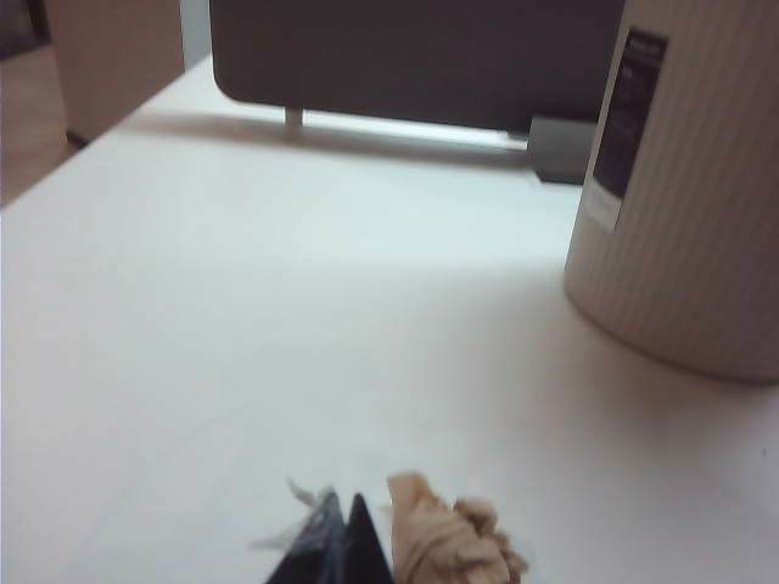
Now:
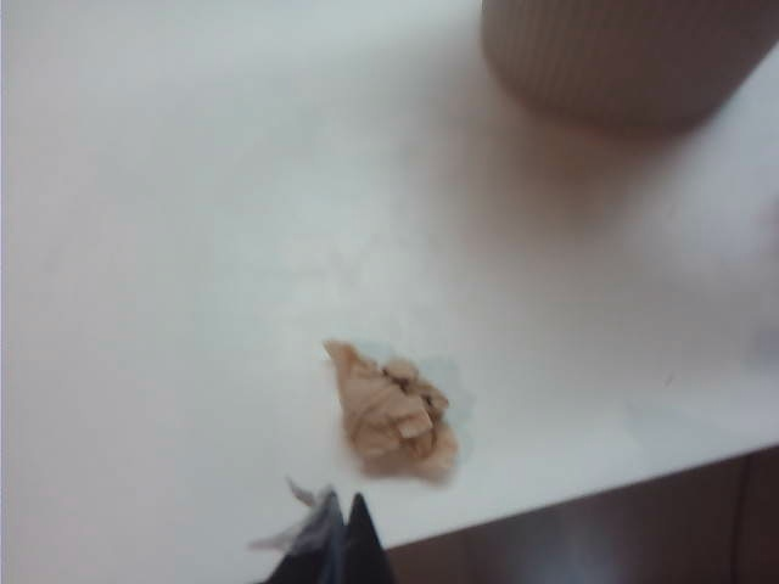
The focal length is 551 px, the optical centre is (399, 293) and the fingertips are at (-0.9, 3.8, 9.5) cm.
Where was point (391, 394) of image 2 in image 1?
[465, 530]
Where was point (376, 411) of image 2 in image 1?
[444, 546]
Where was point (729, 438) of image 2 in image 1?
out of view
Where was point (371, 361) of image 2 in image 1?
[443, 498]
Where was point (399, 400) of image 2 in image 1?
[472, 541]
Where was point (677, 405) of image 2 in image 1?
out of view
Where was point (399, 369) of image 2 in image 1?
[476, 503]
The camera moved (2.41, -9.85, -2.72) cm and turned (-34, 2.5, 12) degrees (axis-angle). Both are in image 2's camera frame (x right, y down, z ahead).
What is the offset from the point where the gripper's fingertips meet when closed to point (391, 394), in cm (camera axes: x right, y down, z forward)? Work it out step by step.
In image 1: (465, 530)
Lens distortion: small
With the camera's turn undone = (465, 530) rotated by (34, -2.5, -12) degrees = (448, 175)
Parallax in y = 175 − 394 = -219 px
Pixels from centre = 175 − 293 = -118 px
Depth = (focal length × move down − pixels from centre × move ahead) ÷ parallax = (551 × (-9.85) − (-118) × (-2.72)) ÷ (-219) = (-5427.35 − 320.96) ÷ (-219) = -5748.31 ÷ (-219) = 26.2 cm
Right of the camera = (x − centre x) × depth ÷ focal length = (391 − 399) × 26.2 ÷ 551 = -0.4 cm
Down from the camera = (y − centre y) × depth ÷ focal length = (394 − 293) × 26.2 ÷ 551 = 4.8 cm
From the fingertips = (right, down, depth) − fingertips = (-0.4, 4.8, 26.2) − (-0.9, 3.8, 9.5) = (0.5, 1.0, 16.7) cm
Would closing now pinch that exact spot? no
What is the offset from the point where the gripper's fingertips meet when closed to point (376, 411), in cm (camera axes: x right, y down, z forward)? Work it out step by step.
In image 1: (444, 546)
Lens distortion: small
With the camera's turn undone = (444, 546) rotated by (34, -2.5, -12) degrees = (431, 193)
Parallax in y = 193 − 411 = -218 px
Pixels from centre = 193 − 293 = -100 px
Depth = (focal length × move down − pixels from centre × move ahead) ÷ parallax = (551 × (-9.85) − (-100) × (-2.72)) ÷ (-218) = (-5427.35 − 272) ÷ (-218) = -5699.35 ÷ (-218) = 26.1 cm
Right of the camera = (x − centre x) × depth ÷ focal length = (376 − 399) × 26.1 ÷ 551 = -1.1 cm
Down from the camera = (y − centre y) × depth ÷ focal length = (411 − 293) × 26.1 ÷ 551 = 5.6 cm
From the fingertips = (right, down, depth) − fingertips = (-1.1, 5.6, 26.1) − (-0.9, 3.8, 9.5) = (-0.2, 1.8, 16.6) cm
Would closing now pinch that exact spot? no
